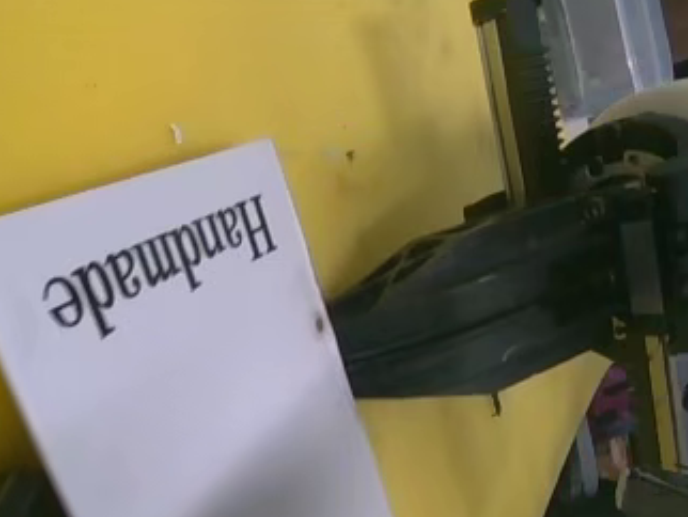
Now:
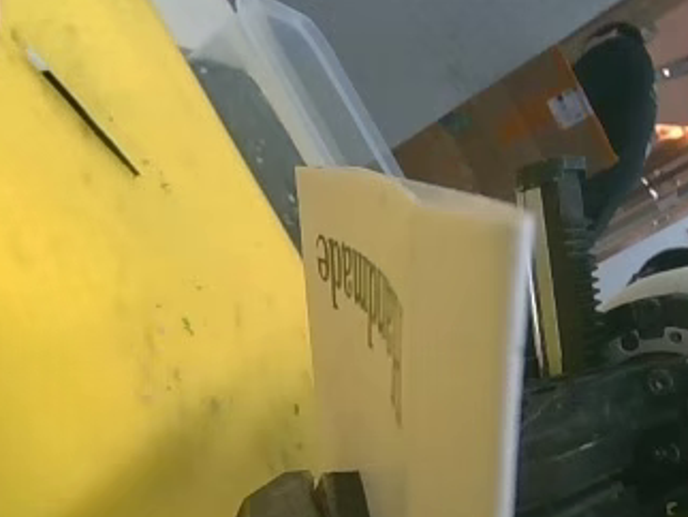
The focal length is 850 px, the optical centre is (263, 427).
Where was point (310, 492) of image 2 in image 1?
on the gripper
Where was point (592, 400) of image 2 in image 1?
moved
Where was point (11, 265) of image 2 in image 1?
out of view
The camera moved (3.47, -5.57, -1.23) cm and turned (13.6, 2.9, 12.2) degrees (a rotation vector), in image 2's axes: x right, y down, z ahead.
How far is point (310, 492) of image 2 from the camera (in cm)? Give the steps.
In image 1: it moves with the camera, so can't triangulate
Depth by eye ≈ 8.4 cm
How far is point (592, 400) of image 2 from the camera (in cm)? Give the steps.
In image 1: it moved, so can't triangulate
Depth by eye ≈ 13.9 cm
